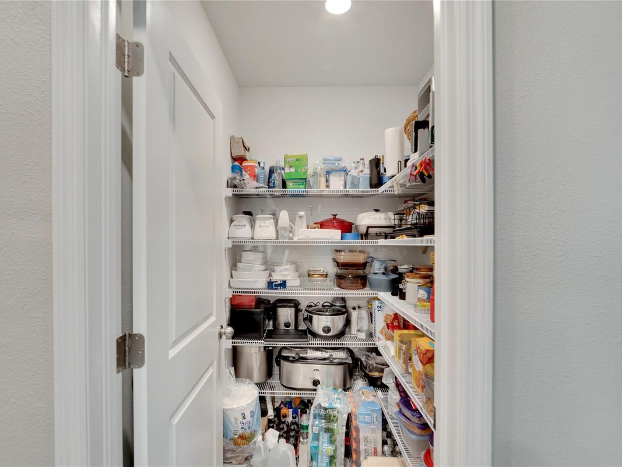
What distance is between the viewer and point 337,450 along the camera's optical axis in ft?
4.80

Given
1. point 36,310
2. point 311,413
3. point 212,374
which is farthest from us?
point 311,413

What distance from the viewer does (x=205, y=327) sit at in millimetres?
1006

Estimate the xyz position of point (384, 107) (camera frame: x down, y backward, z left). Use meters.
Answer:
(-1.02, -2.07, -0.60)

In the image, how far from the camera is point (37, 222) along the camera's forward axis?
1.61 ft

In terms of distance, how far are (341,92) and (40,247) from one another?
2.11 metres

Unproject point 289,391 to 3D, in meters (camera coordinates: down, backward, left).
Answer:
(1.05, -1.70, 0.14)

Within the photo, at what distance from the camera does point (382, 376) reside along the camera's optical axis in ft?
5.66

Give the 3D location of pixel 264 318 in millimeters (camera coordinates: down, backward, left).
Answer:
(613, -1848, 337)

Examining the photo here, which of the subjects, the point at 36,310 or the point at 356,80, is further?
the point at 356,80

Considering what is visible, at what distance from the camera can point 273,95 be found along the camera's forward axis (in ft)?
6.79

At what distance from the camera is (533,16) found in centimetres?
50

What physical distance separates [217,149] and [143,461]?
1095mm

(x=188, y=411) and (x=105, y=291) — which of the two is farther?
(x=188, y=411)

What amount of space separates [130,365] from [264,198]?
157 cm

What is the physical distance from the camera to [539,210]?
0.50 metres

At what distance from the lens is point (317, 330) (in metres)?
1.76

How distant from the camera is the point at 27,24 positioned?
49 centimetres

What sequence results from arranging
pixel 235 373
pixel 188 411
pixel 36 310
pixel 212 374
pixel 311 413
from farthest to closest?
pixel 235 373 → pixel 311 413 → pixel 212 374 → pixel 188 411 → pixel 36 310

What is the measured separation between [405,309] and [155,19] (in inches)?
52.0

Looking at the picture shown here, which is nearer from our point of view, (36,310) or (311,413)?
(36,310)

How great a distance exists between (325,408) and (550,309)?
1.37 m

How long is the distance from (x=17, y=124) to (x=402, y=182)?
54.8 inches
